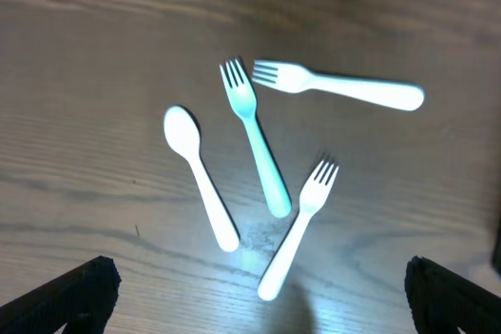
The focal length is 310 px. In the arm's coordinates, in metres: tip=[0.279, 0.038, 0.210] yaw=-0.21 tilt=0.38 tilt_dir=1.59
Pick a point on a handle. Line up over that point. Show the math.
Handle: at (276, 192)
Where the gripper would land: (276, 179)
Error right in the picture: about 0.000 m
Error up in the picture: about -0.013 m
Picture right, in the arm's axes = (cos(yaw), sin(yaw)) = (cos(-0.21), sin(-0.21)) = (0.978, -0.208)
Picture up, in the arm's axes = (-sin(yaw), cos(yaw)) = (0.208, 0.978)
Move = error right * picture right + error up * picture up = 0.000 * (0.978, -0.208) + (-0.013) * (0.208, 0.978) = (-0.003, -0.013) m
Goal = tip + move = (0.279, 0.038) + (-0.003, -0.013) = (0.276, 0.025) m
Length of the move = sqrt((-0.003)^2 + (-0.013)^2) = 0.013 m
Already lined up (within 0.02 m)? 0.013 < 0.02, so yes
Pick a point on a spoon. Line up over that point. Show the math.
Spoon: at (183, 135)
Where the gripper would land: (276, 179)
Error right in the picture: about -0.096 m
Error up in the picture: about 0.043 m
Picture right, in the arm's axes = (cos(yaw), sin(yaw)) = (cos(-0.21), sin(-0.21)) = (0.978, -0.208)
Picture up, in the arm's axes = (-sin(yaw), cos(yaw)) = (0.208, 0.978)
Move = error right * picture right + error up * picture up = -0.096 * (0.978, -0.208) + 0.043 * (0.208, 0.978) = (-0.085, 0.062) m
Goal = tip + move = (0.279, 0.038) + (-0.085, 0.062) = (0.194, 0.100) m
Length of the move = sqrt((-0.085)^2 + 0.062^2) = 0.105 m
Already lined up (within 0.02 m)? 0.105 >= 0.02, so no
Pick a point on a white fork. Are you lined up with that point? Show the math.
White fork: at (286, 77)
Where the gripper would land: (276, 179)
Error right in the picture: about 0.008 m
Error up in the picture: about 0.100 m
Picture right, in the arm's axes = (cos(yaw), sin(yaw)) = (cos(-0.21), sin(-0.21)) = (0.978, -0.208)
Picture up, in the arm's axes = (-sin(yaw), cos(yaw)) = (0.208, 0.978)
Move = error right * picture right + error up * picture up = 0.008 * (0.978, -0.208) + 0.100 * (0.208, 0.978) = (0.029, 0.096) m
Goal = tip + move = (0.279, 0.038) + (0.029, 0.096) = (0.308, 0.134) m
Length of the move = sqrt(0.029^2 + 0.096^2) = 0.100 m
Lined up (within 0.02 m)? 0.100 >= 0.02, so no
